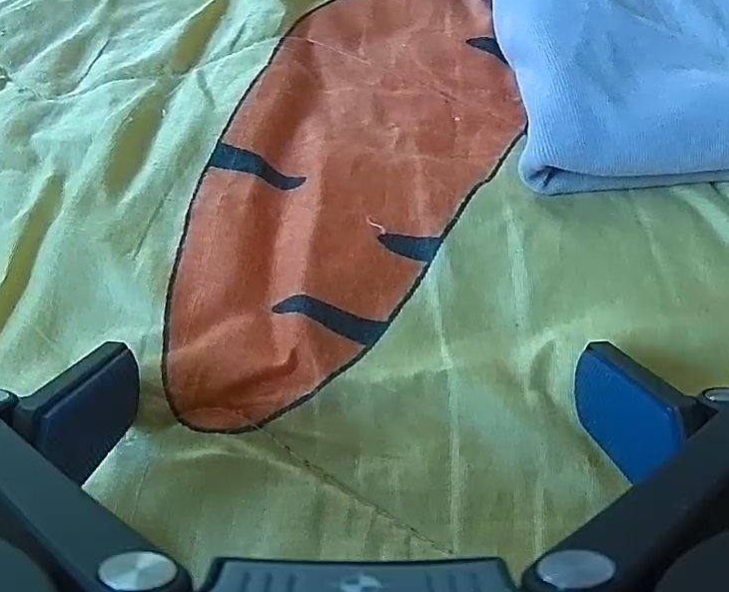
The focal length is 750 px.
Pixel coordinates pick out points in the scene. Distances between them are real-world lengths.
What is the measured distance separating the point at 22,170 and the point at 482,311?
136 millimetres

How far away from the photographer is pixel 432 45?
245mm

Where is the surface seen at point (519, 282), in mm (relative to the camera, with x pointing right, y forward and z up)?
(37, 178, 3)

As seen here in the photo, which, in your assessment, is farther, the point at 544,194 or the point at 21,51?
the point at 21,51

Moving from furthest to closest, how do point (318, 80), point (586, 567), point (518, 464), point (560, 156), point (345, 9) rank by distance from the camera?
point (345, 9)
point (318, 80)
point (560, 156)
point (518, 464)
point (586, 567)

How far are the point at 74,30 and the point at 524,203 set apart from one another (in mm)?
179

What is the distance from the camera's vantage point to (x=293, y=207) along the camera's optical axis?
194 mm

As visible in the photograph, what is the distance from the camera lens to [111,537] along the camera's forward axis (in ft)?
0.223

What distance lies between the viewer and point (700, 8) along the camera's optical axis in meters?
0.218

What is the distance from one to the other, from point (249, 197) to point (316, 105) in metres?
0.046

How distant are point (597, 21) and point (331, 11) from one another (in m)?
0.105

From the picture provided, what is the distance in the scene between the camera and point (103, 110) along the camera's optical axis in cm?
21.8

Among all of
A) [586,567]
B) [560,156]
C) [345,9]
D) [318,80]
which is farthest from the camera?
[345,9]

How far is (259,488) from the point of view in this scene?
0.474 feet

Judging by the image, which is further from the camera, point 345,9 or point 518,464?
point 345,9

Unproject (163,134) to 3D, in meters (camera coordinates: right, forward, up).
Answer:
(-0.060, 0.212, 0.047)

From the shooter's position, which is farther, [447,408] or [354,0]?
[354,0]

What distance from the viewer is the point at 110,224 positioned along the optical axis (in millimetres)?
187

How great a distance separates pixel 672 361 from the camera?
16.0 cm

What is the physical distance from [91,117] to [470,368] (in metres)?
0.139

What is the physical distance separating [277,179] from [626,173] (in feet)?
0.310

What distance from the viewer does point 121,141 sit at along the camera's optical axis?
20.8cm

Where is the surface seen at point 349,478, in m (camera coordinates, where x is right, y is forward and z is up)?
(-0.003, 0.147, -0.037)
